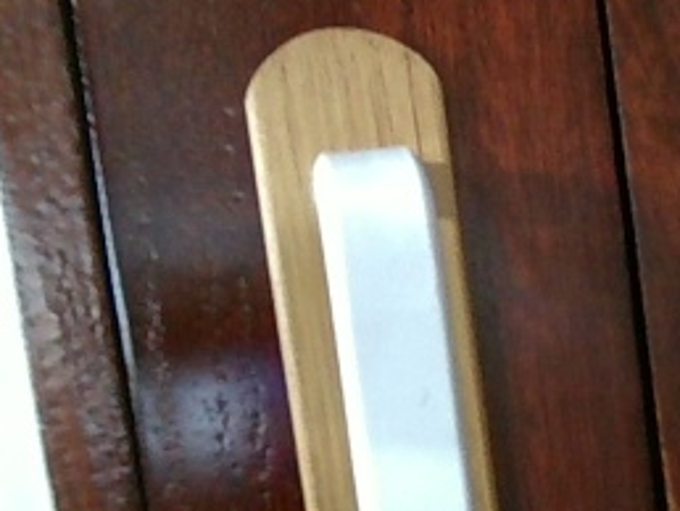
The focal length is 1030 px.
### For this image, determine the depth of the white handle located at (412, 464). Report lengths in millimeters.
130 mm.

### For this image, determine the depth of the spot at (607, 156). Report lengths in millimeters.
158 mm.

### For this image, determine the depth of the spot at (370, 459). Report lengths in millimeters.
131 mm.

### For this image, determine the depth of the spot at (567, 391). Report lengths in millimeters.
158 mm.

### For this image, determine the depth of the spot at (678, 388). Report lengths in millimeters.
157 mm.

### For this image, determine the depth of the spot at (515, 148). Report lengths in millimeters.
159 mm.

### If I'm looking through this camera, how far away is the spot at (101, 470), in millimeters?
160 mm.

